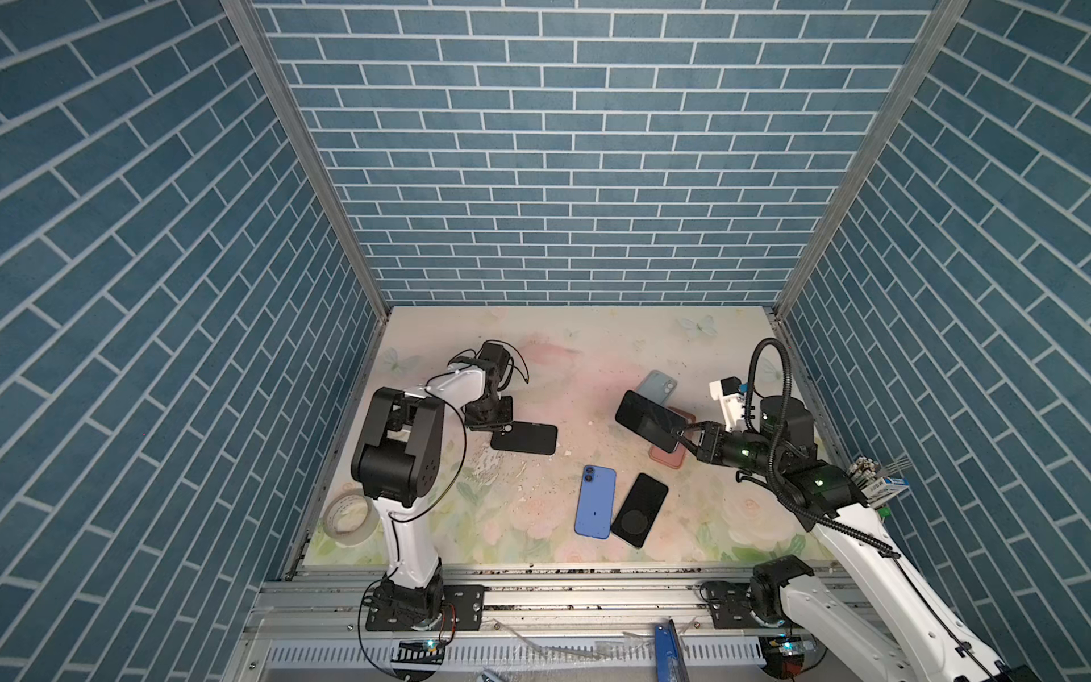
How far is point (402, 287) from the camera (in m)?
1.220
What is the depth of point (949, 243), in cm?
72.4
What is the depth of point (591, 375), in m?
1.086
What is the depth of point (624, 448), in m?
0.960
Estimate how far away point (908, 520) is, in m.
0.818
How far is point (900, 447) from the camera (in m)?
0.832
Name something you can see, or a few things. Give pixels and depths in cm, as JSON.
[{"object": "black smartphone", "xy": [642, 503], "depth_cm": 86.8}]
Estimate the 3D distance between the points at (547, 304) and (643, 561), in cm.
73.5
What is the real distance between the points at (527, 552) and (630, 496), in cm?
23.6
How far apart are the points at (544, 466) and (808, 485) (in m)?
0.537
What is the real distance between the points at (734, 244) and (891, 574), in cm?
83.0
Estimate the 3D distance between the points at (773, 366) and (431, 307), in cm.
98.1
